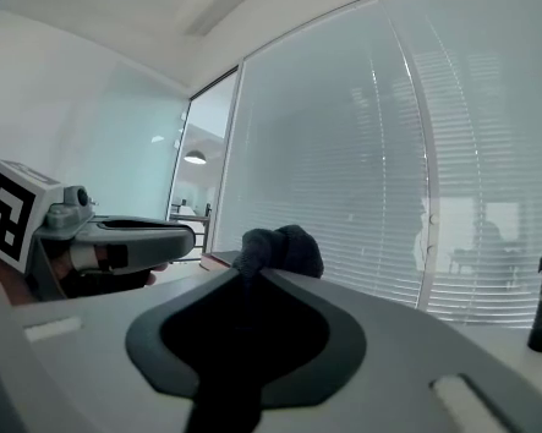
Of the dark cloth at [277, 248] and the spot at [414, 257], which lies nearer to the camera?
the dark cloth at [277, 248]
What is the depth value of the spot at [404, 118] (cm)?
about 54.5 centimeters
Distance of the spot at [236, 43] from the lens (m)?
about 1.222 meters
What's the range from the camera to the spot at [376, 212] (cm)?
about 62.0 centimeters
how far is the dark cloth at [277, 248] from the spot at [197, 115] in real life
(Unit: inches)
about 91.4 inches
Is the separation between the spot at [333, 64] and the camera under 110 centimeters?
yes
